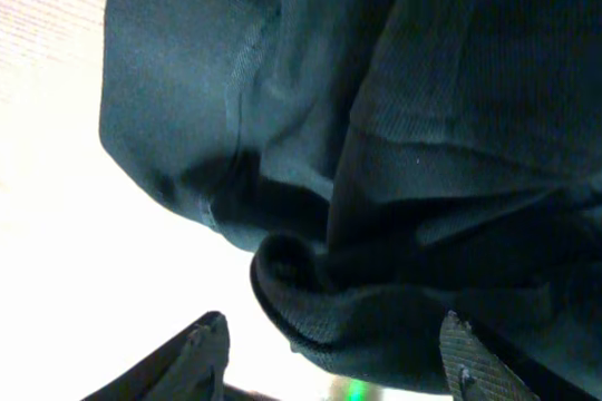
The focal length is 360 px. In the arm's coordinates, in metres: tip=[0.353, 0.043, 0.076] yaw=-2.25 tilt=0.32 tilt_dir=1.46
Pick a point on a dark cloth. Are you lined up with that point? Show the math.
Dark cloth: at (268, 144)
Spot straight below the gripper: (386, 167)
Offset right in the picture ~ -0.052 m
Offset up in the picture ~ 0.010 m
Picture right, in the arm's axes = (cos(yaw), sin(yaw)) = (cos(-2.25), sin(-2.25)) = (-0.628, -0.778)
Picture up, in the arm's axes = (-sin(yaw), cos(yaw)) = (0.778, -0.628)
Move = offset right * picture right + offset up * picture up = -0.052 * (-0.628, -0.778) + 0.010 * (0.778, -0.628) = (0.040, 0.034) m
New position = tip + move = (0.353, 0.043) + (0.040, 0.034) = (0.393, 0.077) m
Length of the move = sqrt(0.040**2 + 0.034**2) = 0.052 m
Lined up (within 0.02 m)? 0.052 >= 0.02, so no
